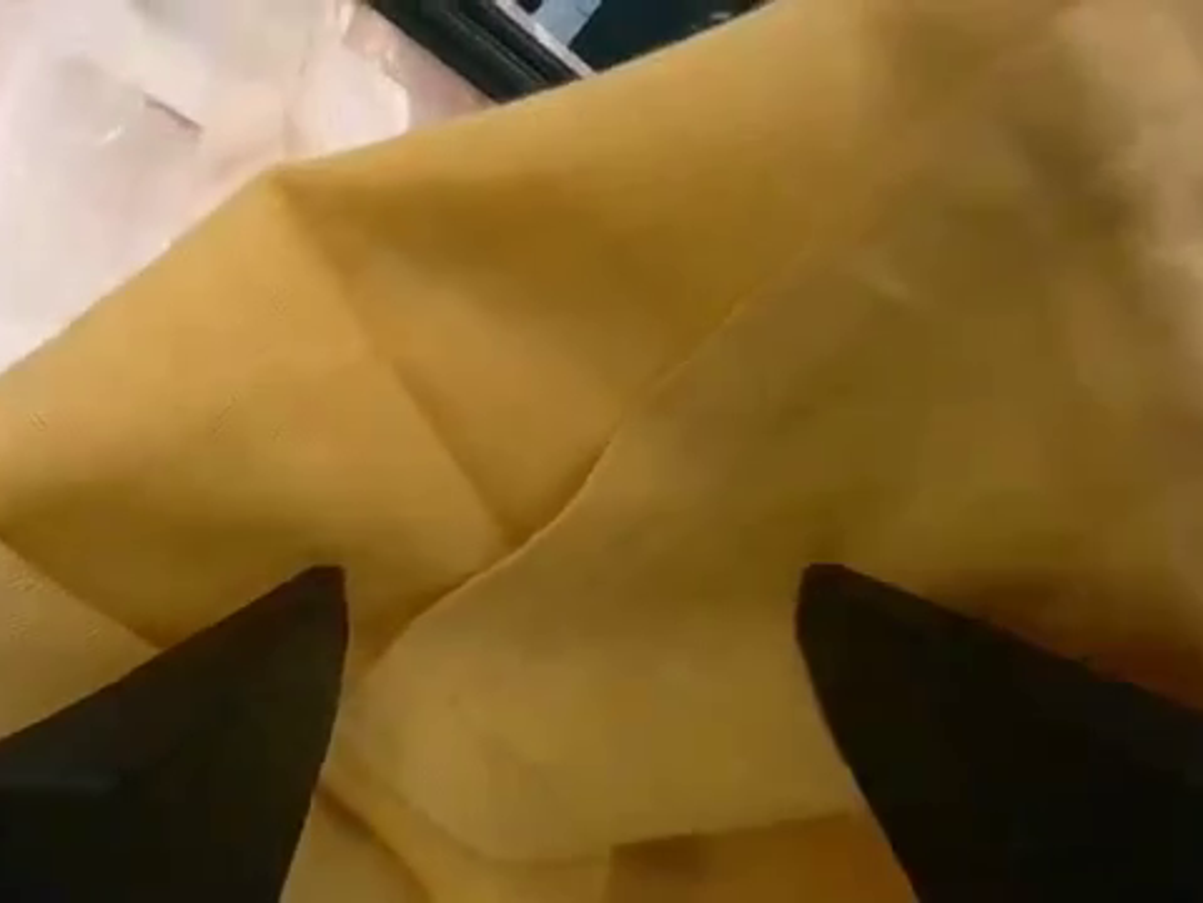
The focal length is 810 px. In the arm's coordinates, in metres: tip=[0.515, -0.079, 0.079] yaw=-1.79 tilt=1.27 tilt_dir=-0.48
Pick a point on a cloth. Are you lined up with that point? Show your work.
Cloth: pixel (818, 297)
Spot straight below the gripper: (447, 678)
Offset right in the image ≈ -0.003 m
Offset up in the image ≈ 0.016 m
Image right, in the arm's axes = (cos(yaw), sin(yaw)) = (cos(-1.79), sin(-1.79)) = (-0.217, -0.976)
Image up, in the arm's axes = (-sin(yaw), cos(yaw)) = (0.976, -0.217)
Move = offset right · image right + offset up · image up = -0.003 · (-0.217, -0.976) + 0.016 · (0.976, -0.217) = (0.016, -0.001) m
Target = tip + move = (0.515, -0.079) + (0.016, -0.001) = (0.531, -0.080) m
Length of the move = √(0.016² + (-0.001)²) = 0.016 m
Lined up (within 0.02 m)? 0.016 < 0.02, so yes
